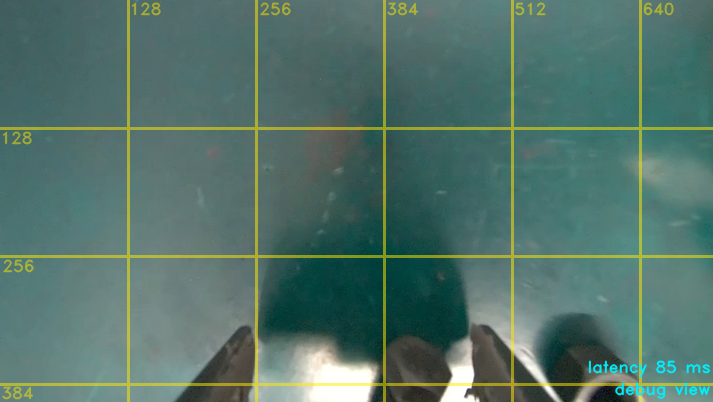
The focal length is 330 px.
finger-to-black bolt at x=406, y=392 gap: 0.015m
